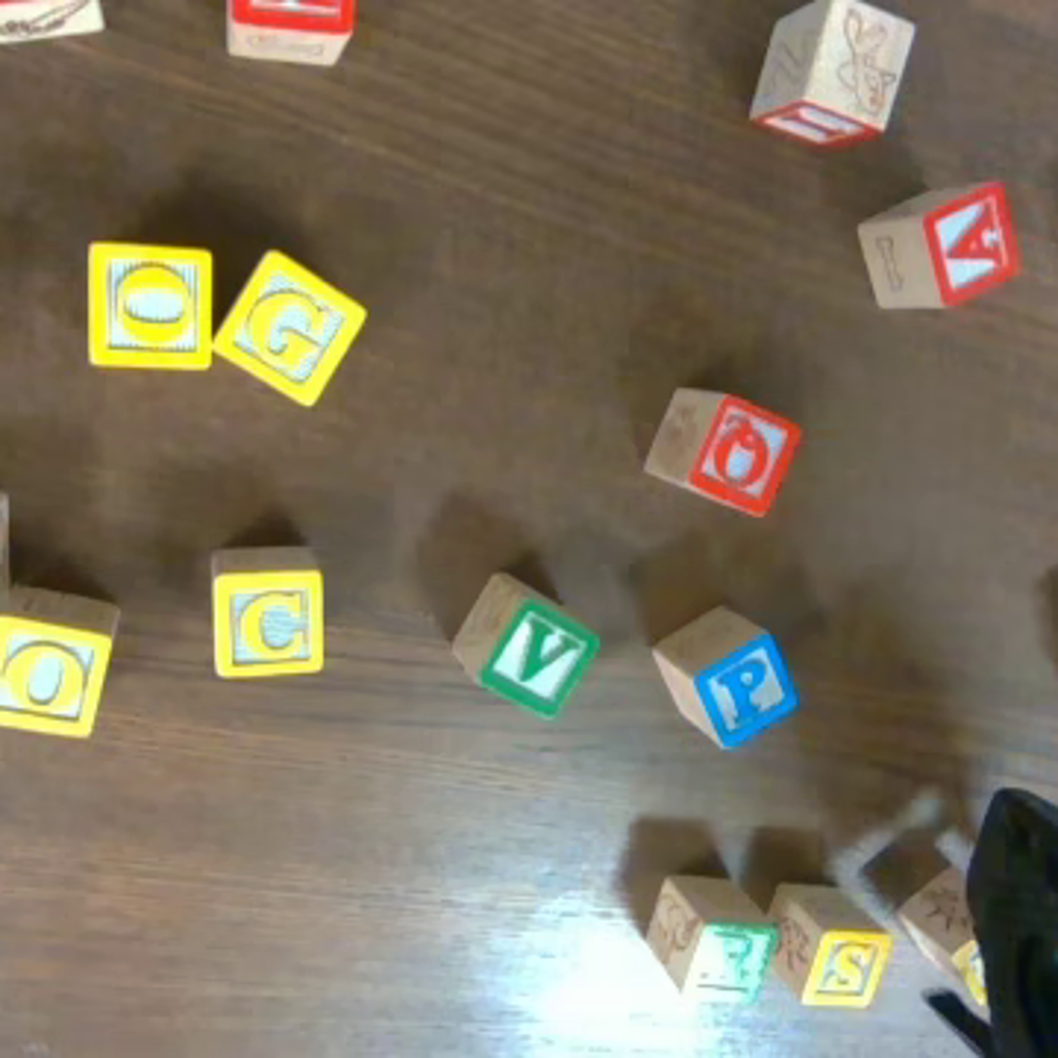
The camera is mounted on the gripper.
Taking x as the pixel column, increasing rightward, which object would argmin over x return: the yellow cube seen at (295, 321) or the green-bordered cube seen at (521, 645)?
The yellow cube.
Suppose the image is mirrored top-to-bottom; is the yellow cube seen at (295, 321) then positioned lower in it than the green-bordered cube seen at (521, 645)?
Yes.
